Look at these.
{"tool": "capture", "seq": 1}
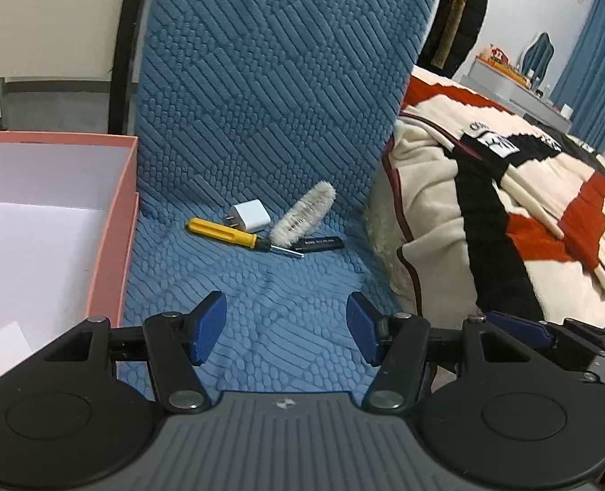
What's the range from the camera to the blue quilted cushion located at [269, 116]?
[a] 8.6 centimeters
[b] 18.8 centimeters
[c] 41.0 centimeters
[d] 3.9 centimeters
c
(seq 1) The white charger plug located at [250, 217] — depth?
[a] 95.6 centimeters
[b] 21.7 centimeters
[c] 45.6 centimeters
c
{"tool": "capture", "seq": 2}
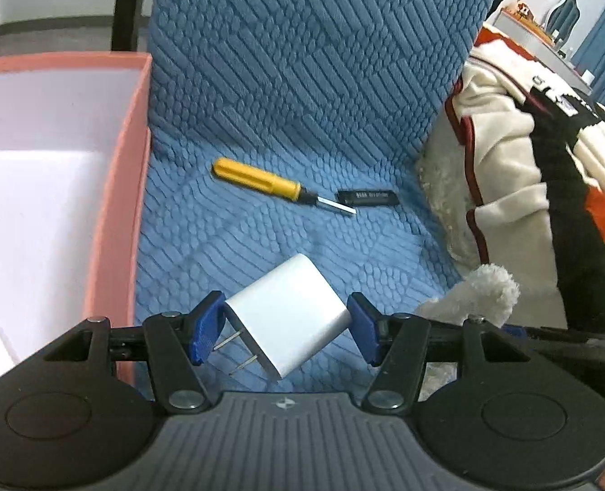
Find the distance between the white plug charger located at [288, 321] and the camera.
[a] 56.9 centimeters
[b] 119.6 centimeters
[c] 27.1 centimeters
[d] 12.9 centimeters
d
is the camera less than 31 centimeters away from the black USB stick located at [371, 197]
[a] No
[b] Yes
a
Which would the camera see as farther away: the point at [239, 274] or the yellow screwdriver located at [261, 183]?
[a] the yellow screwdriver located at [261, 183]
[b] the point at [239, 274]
a
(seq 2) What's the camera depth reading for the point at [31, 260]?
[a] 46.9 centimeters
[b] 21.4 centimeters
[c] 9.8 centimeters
b
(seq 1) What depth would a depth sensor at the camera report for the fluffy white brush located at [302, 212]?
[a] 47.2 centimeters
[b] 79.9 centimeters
a
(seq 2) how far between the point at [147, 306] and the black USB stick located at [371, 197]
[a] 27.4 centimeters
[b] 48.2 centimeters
a
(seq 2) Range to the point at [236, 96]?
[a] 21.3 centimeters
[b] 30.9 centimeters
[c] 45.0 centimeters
b
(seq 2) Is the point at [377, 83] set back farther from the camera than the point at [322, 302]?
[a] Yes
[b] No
a
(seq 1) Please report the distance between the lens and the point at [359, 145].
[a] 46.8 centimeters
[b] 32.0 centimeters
a
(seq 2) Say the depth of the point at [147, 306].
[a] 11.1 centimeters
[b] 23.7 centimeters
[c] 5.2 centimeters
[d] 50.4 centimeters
b
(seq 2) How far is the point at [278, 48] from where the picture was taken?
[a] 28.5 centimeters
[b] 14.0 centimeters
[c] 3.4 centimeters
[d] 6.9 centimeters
a
